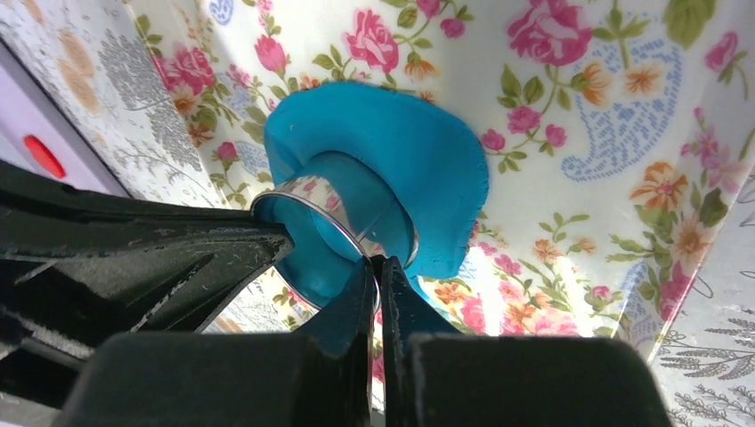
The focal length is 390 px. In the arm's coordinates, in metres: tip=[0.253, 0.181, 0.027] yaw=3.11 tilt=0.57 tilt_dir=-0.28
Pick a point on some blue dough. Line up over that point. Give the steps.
Blue dough: pixel (354, 119)
Spot straight below the gripper: (399, 240)
Error right in the picture ≈ -0.025 m
Error up in the picture ≈ 0.045 m
Picture right, in the arm's axes = (cos(yaw), sin(yaw)) = (cos(3.11), sin(3.11)) = (-1.000, 0.032)
Picture up, in the arm's axes = (-sin(yaw), cos(yaw)) = (-0.032, -1.000)
Move = error right × picture right + error up × picture up = -0.025 × (-1.000, 0.032) + 0.045 × (-0.032, -1.000) = (0.024, -0.046) m
New position = tip + move = (0.253, 0.181) + (0.024, -0.046) = (0.277, 0.135) m
Distance to move = √(0.024² + (-0.046)²) = 0.052 m
Lined up before moving (within 0.02 m)? 0.052 ≥ 0.02, so no
